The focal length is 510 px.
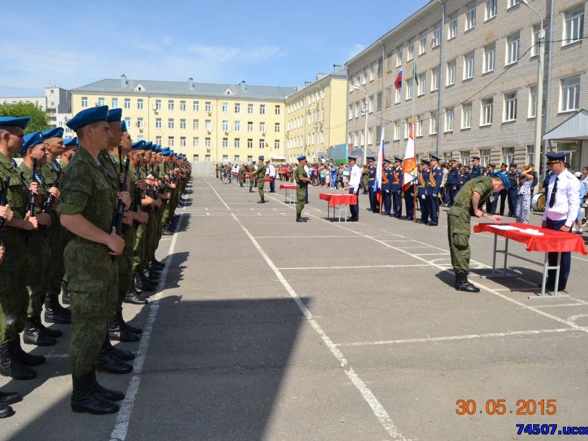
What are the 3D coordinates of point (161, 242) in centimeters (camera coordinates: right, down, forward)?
(-315, 53, 1208)

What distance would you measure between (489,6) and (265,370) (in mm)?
32366

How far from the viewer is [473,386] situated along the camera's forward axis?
4.36 meters

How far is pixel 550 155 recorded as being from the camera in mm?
8214

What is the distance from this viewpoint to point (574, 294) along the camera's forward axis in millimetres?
7605

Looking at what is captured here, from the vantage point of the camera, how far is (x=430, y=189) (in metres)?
16.7

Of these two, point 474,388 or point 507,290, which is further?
point 507,290

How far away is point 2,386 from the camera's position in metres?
4.33

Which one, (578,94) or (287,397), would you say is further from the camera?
(578,94)

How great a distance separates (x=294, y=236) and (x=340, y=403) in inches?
378

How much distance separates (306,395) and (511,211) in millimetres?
17674

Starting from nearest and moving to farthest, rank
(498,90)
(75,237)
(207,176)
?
(75,237)
(498,90)
(207,176)

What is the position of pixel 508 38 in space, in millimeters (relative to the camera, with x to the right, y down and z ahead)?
(12153, -10339, 29133)

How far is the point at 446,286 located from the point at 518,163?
22115 mm

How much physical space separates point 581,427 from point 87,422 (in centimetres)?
359

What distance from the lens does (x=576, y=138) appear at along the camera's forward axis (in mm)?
19742

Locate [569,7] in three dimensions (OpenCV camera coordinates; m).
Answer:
(12.77, -9.88, 23.83)

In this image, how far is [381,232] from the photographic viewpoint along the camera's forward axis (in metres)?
14.7

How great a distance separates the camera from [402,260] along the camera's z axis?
10.1 metres

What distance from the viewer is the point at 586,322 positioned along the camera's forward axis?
6.19 metres

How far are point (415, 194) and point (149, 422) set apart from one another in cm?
1512

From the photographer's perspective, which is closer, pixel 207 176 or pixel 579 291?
pixel 579 291

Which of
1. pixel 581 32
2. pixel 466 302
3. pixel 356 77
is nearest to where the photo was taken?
pixel 466 302
